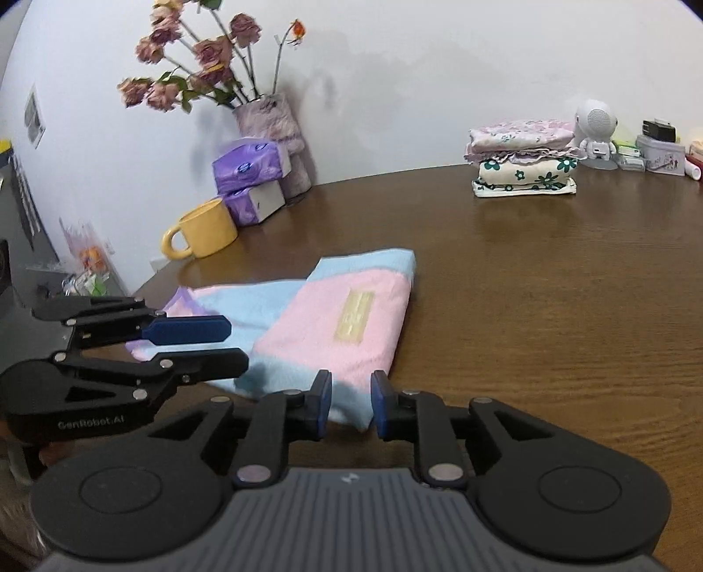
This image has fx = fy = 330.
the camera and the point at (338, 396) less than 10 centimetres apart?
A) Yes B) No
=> B)
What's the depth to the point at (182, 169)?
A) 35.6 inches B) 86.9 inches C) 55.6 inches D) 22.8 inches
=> A)
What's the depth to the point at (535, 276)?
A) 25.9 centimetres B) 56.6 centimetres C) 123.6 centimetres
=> A)
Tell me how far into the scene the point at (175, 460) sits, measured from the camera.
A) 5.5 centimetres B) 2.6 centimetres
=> A)
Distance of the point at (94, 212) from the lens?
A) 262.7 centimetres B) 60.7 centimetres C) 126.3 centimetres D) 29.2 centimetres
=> C)
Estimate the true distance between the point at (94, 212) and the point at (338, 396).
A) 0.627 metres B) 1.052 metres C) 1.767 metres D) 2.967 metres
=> C)
